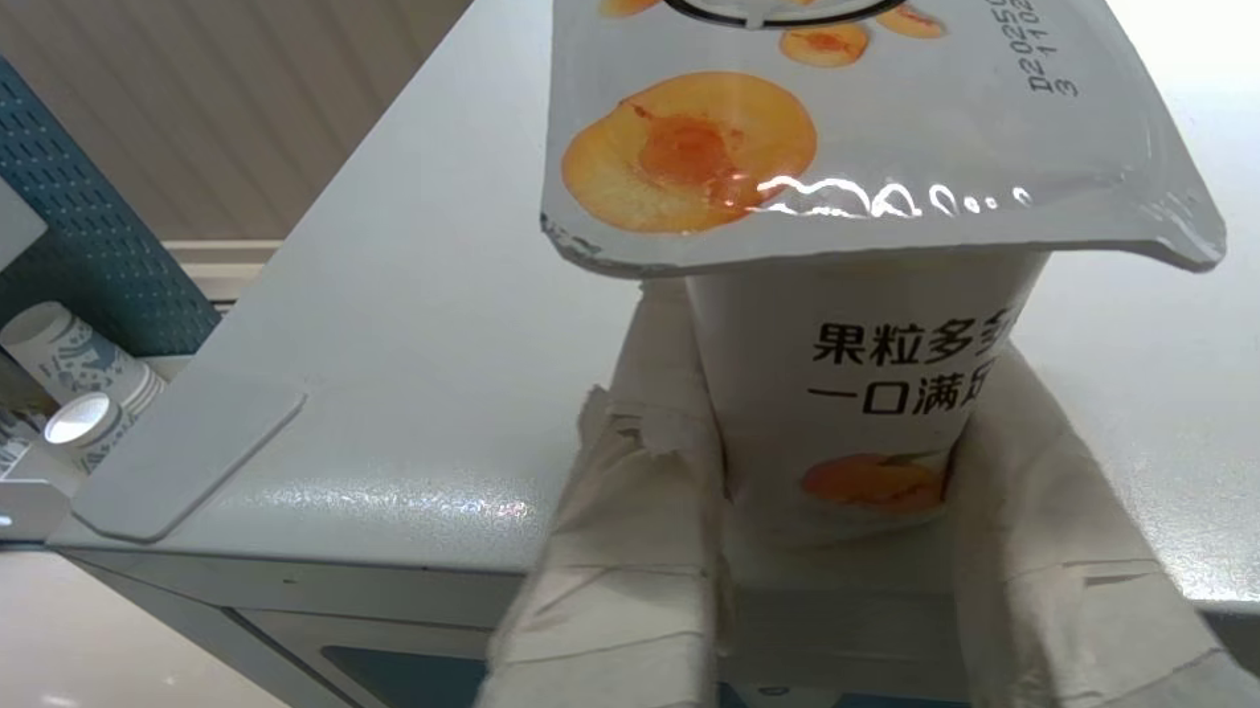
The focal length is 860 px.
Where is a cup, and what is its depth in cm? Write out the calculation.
Location: (69, 357)
Edge pixels: (12, 318), (124, 399)
Apparent span = sqrt((124 - 12)^2 + (399 - 318)^2) = 138 px
Physical span ≈ 11.5 cm
Distance from the camera = focal length * physical span / apparent span = 860 * 11.5 / 138 = 71.7 cm
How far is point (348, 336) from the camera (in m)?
0.181
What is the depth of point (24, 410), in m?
0.790
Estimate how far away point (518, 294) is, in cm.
18.2
